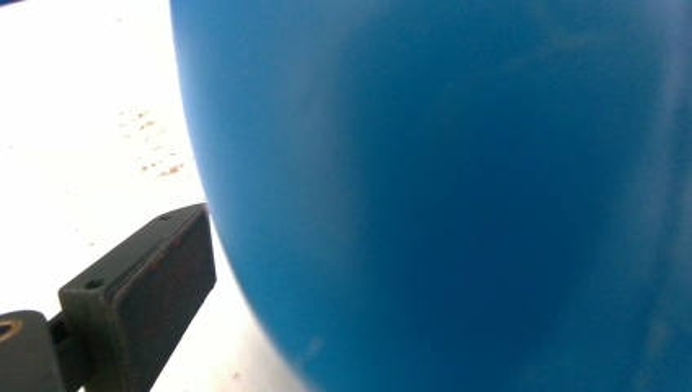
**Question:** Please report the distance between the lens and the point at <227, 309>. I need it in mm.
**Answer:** 167 mm.

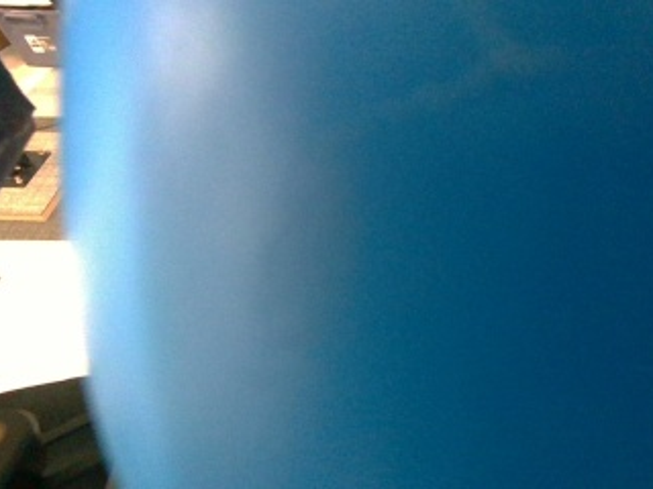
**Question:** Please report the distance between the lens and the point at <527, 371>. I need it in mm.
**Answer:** 44 mm.

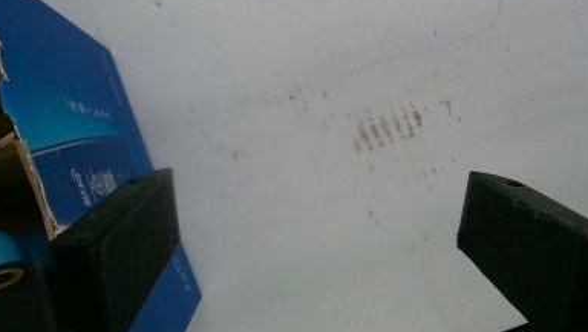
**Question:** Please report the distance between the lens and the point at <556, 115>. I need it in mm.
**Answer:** 344 mm.

